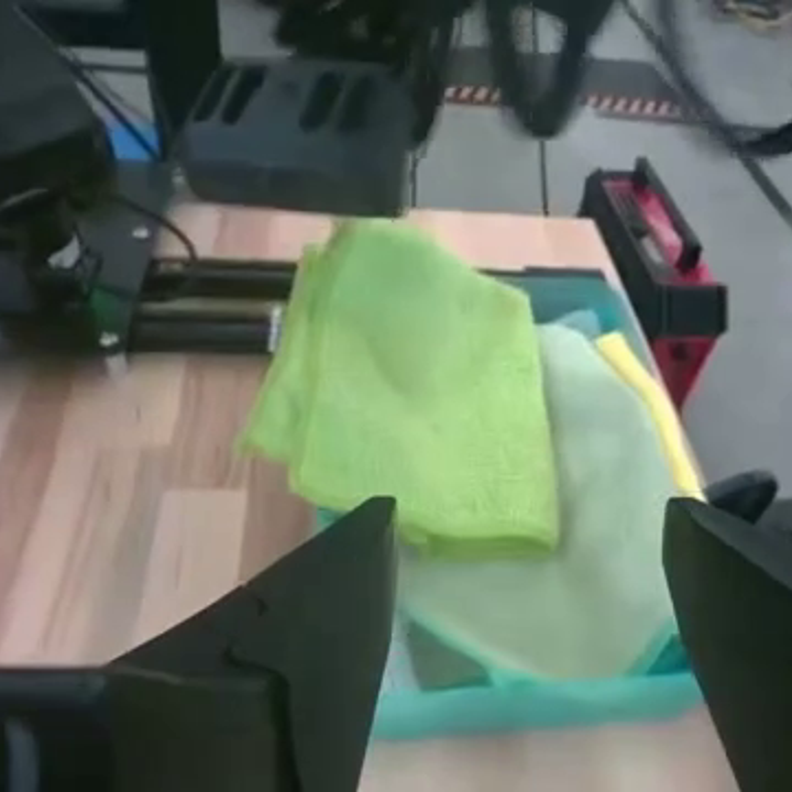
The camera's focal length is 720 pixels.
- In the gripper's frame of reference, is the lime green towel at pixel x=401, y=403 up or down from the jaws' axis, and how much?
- Down by 0.068 m.
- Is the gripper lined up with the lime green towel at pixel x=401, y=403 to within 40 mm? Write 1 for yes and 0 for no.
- 0
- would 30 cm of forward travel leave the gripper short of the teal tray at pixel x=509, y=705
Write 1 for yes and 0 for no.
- 0
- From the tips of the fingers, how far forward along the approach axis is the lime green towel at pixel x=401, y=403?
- 0.230 m.
